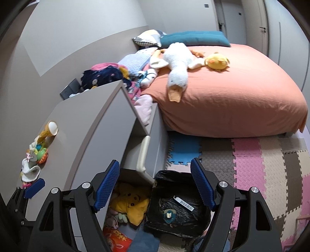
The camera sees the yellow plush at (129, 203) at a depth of 68.9 centimeters.
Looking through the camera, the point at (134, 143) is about 59.9 centimeters away.
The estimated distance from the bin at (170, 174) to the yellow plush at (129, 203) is 35.7 centimeters.
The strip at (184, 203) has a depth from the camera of 66.9 centimeters.
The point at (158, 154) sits 76.3 centimeters from the camera.
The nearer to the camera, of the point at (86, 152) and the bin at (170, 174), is the point at (86, 152).
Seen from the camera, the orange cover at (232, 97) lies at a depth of 62.1 centimeters.
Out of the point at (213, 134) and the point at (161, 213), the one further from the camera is the point at (213, 134).
